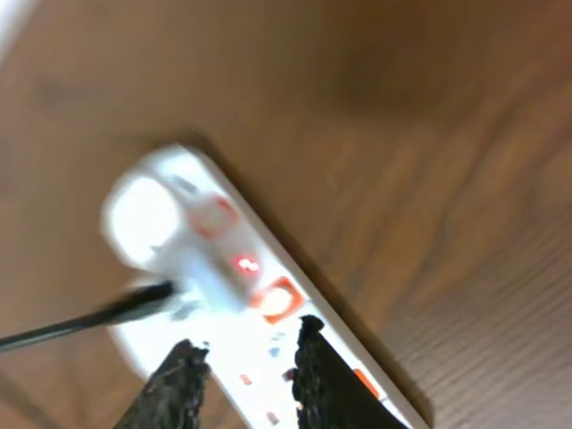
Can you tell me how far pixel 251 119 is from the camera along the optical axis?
21.0 cm

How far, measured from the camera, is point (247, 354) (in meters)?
0.194

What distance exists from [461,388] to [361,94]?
130 mm

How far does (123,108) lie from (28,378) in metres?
0.206

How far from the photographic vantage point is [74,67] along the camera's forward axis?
251 mm

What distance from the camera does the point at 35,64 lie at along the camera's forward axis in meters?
0.264

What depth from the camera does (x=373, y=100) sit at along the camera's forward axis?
0.621 ft

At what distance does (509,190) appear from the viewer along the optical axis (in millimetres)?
174

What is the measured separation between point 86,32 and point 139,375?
8.25 inches

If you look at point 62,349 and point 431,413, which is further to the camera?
point 62,349

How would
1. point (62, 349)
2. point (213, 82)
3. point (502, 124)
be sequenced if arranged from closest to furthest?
point (502, 124), point (213, 82), point (62, 349)

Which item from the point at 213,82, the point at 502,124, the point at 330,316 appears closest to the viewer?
the point at 502,124

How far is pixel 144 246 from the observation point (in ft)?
0.676

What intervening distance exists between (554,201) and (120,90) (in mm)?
216

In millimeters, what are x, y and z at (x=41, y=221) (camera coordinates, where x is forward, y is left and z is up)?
(270, 164, -4)

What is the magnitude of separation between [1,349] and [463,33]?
0.350 meters

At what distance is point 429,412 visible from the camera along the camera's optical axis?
0.620 feet

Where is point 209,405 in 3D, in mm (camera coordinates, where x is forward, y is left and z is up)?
(230, 42, -105)

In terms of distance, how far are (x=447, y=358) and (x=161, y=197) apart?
14.4 centimetres

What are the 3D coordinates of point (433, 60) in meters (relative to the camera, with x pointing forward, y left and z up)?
(0.180, -0.059, 0.062)

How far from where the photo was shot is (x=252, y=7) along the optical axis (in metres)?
0.206

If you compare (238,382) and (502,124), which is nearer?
(502,124)

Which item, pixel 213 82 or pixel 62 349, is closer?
pixel 213 82
